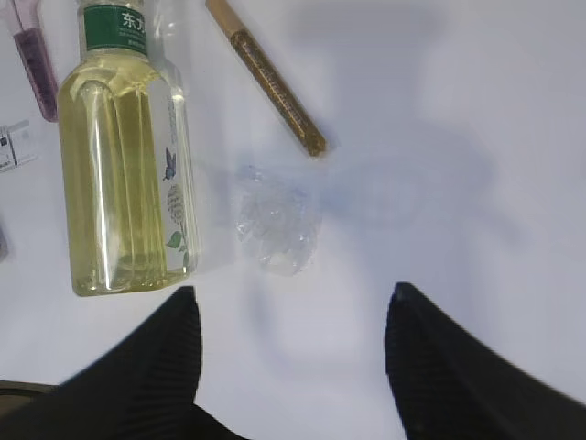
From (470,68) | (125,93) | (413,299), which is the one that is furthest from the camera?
(470,68)

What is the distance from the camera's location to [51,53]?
32.7cm

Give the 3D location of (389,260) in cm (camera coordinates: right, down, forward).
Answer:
(6.1, 3.7, 29.0)

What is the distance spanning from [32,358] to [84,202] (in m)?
0.14

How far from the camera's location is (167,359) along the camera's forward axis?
0.09 m

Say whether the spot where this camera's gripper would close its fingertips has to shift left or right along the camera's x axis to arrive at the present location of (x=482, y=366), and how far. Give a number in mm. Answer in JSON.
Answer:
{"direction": "right", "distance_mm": 34}

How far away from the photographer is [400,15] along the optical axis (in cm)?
29.5

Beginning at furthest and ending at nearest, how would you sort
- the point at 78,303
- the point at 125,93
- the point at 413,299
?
the point at 78,303 > the point at 125,93 > the point at 413,299

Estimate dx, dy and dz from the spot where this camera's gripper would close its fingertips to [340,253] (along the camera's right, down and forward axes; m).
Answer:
(0.031, 0.008, 0.173)

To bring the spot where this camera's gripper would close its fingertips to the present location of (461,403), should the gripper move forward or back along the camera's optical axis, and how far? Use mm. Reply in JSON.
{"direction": "back", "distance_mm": 48}

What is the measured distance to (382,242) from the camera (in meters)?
0.29

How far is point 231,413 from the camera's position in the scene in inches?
11.76

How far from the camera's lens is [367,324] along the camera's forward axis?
0.29 m

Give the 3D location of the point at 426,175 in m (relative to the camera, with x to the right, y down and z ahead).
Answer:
(0.084, -0.018, 0.289)

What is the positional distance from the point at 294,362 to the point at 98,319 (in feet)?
0.46

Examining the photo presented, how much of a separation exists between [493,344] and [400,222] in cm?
9.3

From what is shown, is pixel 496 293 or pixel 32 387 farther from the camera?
pixel 32 387

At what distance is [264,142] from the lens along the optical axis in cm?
30.4

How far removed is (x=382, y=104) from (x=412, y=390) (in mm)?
224

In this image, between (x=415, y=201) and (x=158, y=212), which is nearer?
(x=158, y=212)

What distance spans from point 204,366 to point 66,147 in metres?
0.16

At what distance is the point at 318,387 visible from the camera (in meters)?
0.29

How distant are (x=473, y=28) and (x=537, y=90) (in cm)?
5.5

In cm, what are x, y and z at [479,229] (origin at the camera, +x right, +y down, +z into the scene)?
(11.6, 1.7, 28.3)

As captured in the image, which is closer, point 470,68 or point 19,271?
point 470,68

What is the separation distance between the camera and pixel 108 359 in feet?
0.27

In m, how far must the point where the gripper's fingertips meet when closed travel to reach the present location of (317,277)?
0.18
